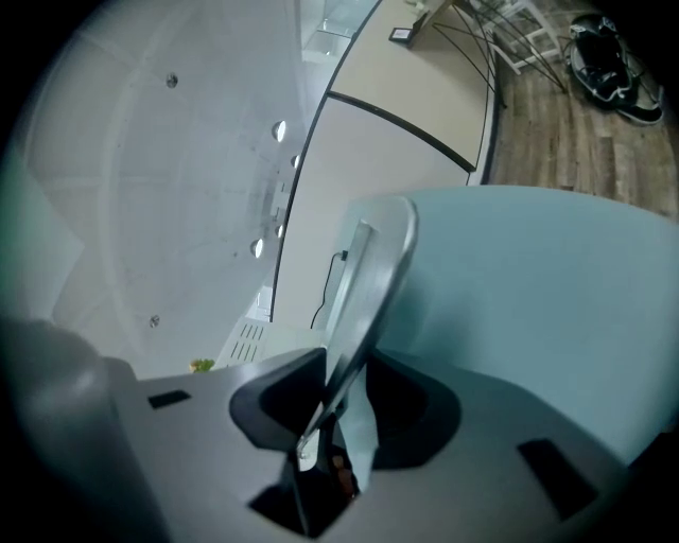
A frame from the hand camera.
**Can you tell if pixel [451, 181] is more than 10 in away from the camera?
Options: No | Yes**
Yes

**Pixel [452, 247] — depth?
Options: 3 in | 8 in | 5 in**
5 in

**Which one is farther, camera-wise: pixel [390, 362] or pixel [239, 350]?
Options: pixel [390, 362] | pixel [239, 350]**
pixel [239, 350]

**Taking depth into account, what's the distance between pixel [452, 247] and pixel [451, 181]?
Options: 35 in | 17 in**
35 in

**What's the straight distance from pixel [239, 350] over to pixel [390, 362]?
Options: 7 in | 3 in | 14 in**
14 in

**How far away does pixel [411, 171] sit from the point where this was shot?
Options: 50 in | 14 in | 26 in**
26 in

